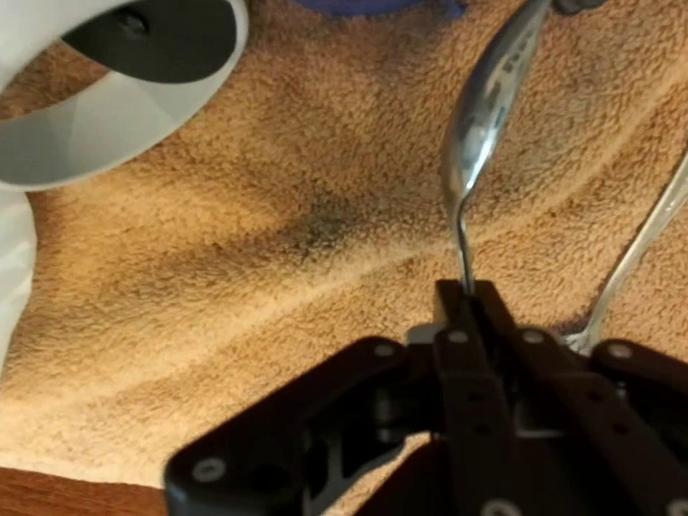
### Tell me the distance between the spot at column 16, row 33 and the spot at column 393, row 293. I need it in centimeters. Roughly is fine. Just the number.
15

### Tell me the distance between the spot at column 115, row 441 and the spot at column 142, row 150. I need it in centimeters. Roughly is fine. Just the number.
13

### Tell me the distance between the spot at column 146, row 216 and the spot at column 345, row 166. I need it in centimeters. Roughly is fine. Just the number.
8

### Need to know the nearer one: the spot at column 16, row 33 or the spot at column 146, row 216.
spot at column 16, row 33

